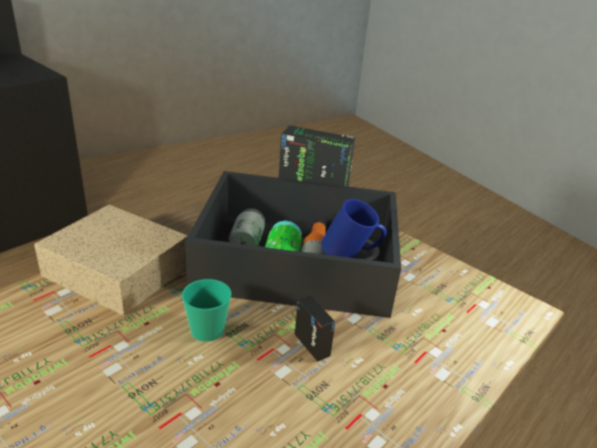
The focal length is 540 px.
what is distance between the box at <314, 327> and pixel <376, 191> Answer: 43.2 cm
How far does the jar at <248, 227> lie from the point of view of this shot? Answer: 115.0 cm
For the log: distance between the mug at <350, 232> and the jar at <248, 227>? Answer: 23.9 cm
Guess how far the box at <314, 327> is from the lens. Answer: 90.4 cm
Work out how far pixel <259, 283> is from pixel <343, 288>. Answer: 16.0 cm
